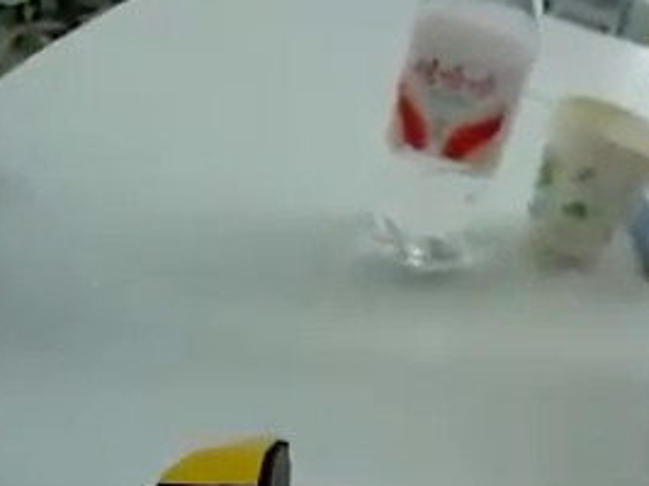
> In terms of distance to the camera, which is greater: point 334,198 or point 640,348?
point 334,198
> Quick one: depth of the bottle at pixel 458,108?
0.197 meters
> Find the real distance, not the image one, between the bottle at pixel 458,108 and point 640,348.
0.150 meters
> the depth at point 511,71?
0.186 meters
> What's the z-distance of point 300,397 from the camera?
0.189 meters
> At what distance from the camera does point 285,433 appear?
0.176 meters
> Say how far point 217,426 is from point 334,198.
0.157 meters
